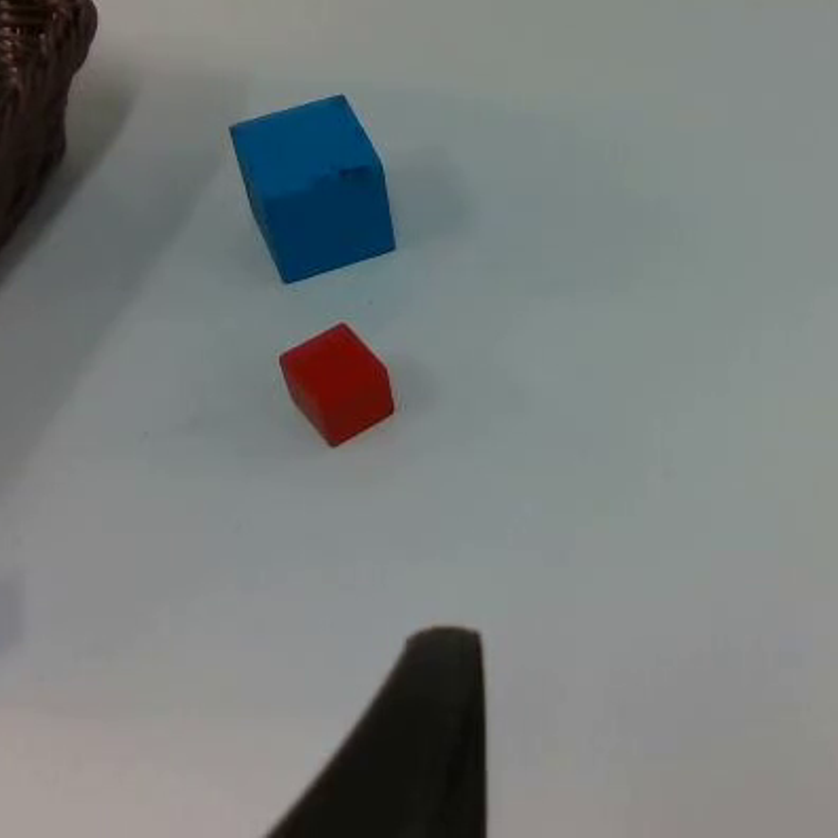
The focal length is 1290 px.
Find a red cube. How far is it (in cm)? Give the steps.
Pixel: (335, 381)
Endpoints: (313, 338), (365, 430)
Size in the image = sqrt((365 - 313)^2 + (430 - 338)^2) = 106 px
Real size ≈ 3.9 cm
Depth = focal length * real size / size in the image = 1290 * 3.9 / 106 = 47.5 cm
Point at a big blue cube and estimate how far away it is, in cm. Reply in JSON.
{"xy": [312, 189], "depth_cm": 49.8}
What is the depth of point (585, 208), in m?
0.558
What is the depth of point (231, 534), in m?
0.454
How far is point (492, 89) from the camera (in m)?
0.613
